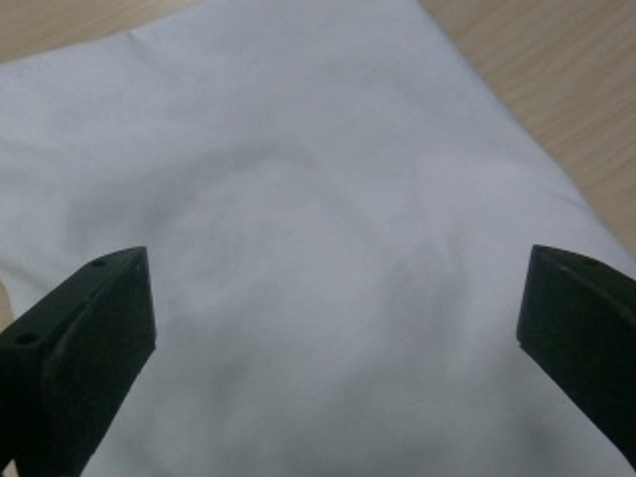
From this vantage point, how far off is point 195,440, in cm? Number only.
11.6
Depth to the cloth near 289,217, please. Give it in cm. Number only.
14.2
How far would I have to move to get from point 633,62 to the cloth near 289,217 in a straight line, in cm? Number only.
14.5
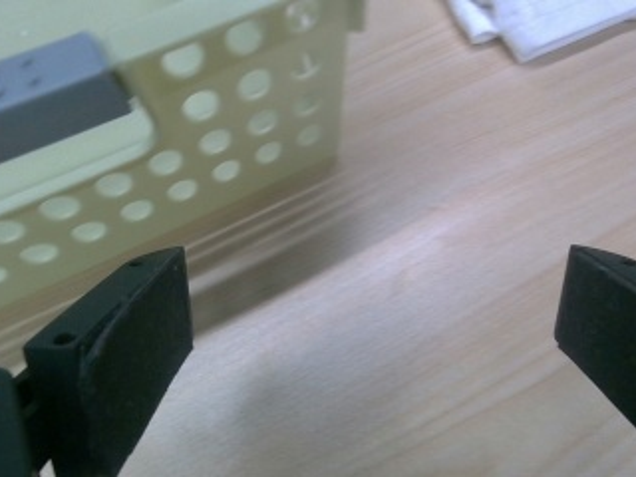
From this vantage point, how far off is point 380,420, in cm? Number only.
12.9
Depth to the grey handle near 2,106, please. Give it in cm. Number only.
7.4
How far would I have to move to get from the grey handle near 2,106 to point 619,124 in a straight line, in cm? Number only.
20.5
